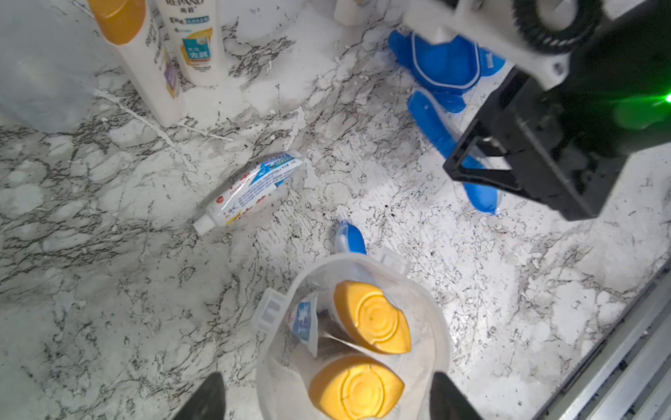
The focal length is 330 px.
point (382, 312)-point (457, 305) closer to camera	Point (382, 312).
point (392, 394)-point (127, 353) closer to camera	Point (392, 394).
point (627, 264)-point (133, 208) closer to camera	Point (133, 208).
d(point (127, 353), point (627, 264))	45.2 cm.
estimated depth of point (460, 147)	21.8 cm.
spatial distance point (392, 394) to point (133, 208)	21.8 cm.
